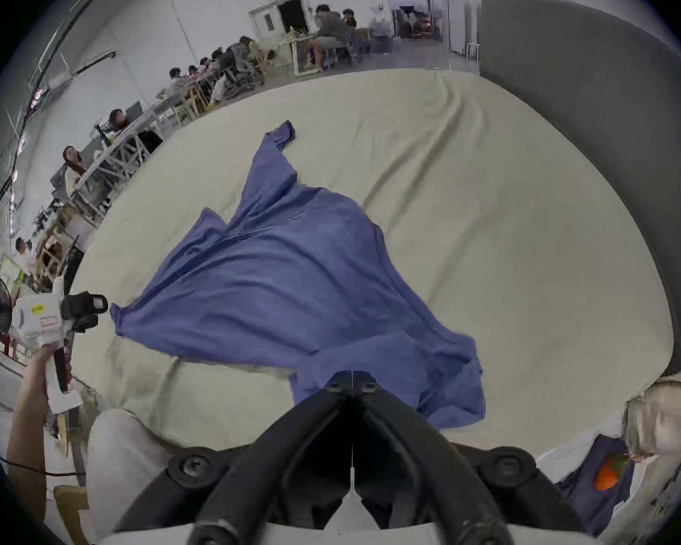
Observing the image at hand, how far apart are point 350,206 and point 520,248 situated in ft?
0.878

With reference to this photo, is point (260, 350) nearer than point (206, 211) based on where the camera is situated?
Yes

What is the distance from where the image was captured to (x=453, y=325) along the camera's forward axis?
23.2 cm

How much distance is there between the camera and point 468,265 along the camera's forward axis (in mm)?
263

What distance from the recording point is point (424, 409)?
0.192 m

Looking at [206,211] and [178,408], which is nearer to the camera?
[178,408]

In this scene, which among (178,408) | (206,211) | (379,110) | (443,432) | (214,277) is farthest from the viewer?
(379,110)

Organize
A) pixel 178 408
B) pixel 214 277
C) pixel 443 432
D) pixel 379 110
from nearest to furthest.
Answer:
pixel 443 432 < pixel 178 408 < pixel 214 277 < pixel 379 110

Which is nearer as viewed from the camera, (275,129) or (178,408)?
(178,408)

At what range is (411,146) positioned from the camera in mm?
410

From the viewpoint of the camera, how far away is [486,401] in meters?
0.184

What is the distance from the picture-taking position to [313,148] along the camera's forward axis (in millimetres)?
466

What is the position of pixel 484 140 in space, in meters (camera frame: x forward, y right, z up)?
(0.394, 0.329, 0.308)

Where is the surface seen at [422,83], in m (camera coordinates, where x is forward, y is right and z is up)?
(0.649, 0.313, 0.754)

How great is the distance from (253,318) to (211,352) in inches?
3.16

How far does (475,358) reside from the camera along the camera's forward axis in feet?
0.681

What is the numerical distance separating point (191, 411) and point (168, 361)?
89 millimetres

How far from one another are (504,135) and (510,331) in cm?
50.5

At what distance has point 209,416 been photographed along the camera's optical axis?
22.3 centimetres

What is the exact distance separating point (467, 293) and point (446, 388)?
116 millimetres

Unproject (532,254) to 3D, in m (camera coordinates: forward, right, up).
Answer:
(0.250, 0.278, 0.027)

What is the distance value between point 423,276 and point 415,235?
65 mm

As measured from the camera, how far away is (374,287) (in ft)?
0.867
